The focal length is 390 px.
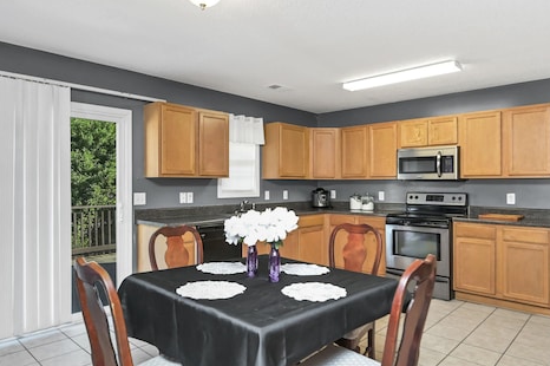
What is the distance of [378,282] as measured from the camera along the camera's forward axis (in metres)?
2.08

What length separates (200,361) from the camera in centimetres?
161

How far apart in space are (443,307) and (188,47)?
12.0ft

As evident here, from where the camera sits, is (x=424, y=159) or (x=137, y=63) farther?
(x=424, y=159)

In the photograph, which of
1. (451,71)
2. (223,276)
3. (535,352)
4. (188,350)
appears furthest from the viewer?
(451,71)

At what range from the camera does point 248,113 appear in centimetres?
532

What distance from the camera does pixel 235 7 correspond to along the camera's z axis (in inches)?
102

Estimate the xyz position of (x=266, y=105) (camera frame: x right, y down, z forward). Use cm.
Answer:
(-13, -110, 558)

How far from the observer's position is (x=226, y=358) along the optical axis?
1494mm

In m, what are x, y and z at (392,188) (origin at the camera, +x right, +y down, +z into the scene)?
(1.69, 0.08, 5.57)

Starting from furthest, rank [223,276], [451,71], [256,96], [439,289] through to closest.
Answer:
[256,96], [439,289], [451,71], [223,276]

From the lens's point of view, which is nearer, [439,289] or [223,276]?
[223,276]

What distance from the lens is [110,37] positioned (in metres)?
3.12

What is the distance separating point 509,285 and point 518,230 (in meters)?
0.58

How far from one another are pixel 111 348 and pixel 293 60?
2.98m

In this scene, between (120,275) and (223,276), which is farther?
(120,275)

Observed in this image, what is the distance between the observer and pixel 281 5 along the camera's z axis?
2557mm

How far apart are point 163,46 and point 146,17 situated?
1.91ft

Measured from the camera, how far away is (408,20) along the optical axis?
278 cm

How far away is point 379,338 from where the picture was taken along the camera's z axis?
3209 millimetres

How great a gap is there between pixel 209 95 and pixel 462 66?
283 centimetres

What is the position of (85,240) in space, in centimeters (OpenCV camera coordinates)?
(-259, 79, 532)

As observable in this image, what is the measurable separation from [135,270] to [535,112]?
4518 mm
